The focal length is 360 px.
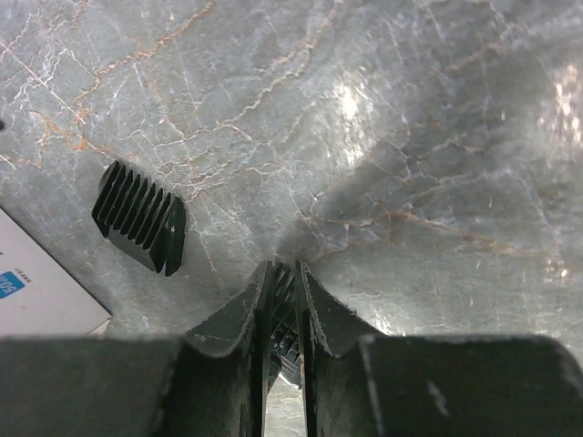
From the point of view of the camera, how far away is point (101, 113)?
0.17 meters

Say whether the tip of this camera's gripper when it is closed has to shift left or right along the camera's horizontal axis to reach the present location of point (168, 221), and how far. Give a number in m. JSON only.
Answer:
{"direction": "left", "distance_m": 0.054}

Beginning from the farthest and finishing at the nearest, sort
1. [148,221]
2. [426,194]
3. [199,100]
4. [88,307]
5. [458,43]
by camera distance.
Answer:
[88,307], [148,221], [199,100], [426,194], [458,43]

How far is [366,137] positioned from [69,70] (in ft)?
0.47

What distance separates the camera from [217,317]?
8.9 cm

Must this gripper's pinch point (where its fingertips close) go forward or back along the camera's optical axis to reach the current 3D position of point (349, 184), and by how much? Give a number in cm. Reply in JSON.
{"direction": "back", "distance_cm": 2.4}

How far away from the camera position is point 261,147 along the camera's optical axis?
13.5 centimetres

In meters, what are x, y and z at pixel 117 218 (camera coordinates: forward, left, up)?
(0.171, 0.083, 0.001)

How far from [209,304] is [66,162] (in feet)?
0.37

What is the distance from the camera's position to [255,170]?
141mm

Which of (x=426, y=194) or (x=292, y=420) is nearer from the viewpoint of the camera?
(x=426, y=194)

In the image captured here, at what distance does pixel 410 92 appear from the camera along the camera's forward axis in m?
0.10

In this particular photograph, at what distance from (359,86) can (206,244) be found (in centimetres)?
10.3

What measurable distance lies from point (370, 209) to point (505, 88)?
53mm

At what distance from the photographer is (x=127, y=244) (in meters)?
0.18

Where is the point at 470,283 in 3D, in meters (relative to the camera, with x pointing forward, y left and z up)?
(0.121, -0.062, -0.022)

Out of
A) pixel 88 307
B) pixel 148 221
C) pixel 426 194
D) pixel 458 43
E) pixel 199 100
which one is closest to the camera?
pixel 458 43

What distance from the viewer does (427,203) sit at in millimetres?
116

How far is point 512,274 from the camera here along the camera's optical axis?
0.371ft

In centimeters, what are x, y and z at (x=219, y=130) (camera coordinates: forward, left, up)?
(14.0, 2.7, 3.5)

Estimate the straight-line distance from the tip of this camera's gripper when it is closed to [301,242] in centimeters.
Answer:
1.3

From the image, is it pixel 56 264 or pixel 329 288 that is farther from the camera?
pixel 56 264

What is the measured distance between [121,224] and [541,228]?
0.17m

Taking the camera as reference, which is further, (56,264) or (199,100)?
(56,264)

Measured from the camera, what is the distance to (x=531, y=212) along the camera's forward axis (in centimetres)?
10.3

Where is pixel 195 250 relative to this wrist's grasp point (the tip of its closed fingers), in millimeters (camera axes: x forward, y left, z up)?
(30, 45, 5)

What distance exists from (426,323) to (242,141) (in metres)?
0.10
